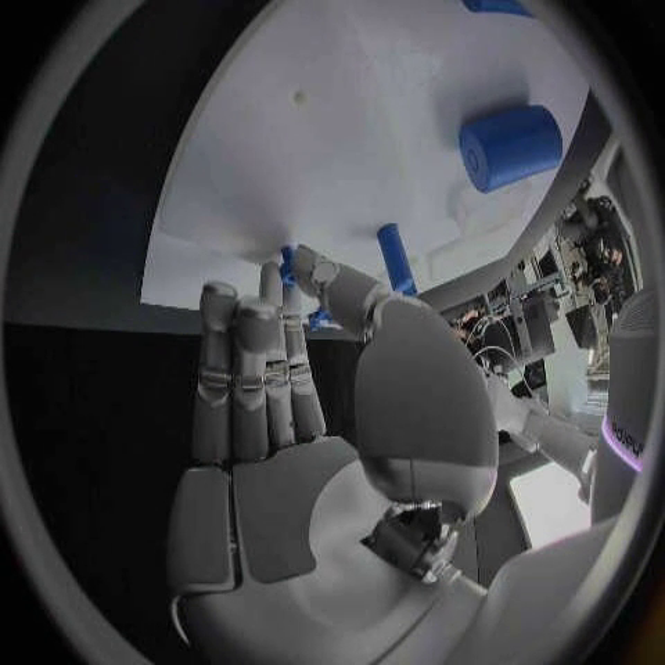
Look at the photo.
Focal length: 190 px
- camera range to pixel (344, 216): 4 inches
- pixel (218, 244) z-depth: 4 inches
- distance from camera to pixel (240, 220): 3 inches
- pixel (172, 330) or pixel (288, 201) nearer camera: pixel (288, 201)
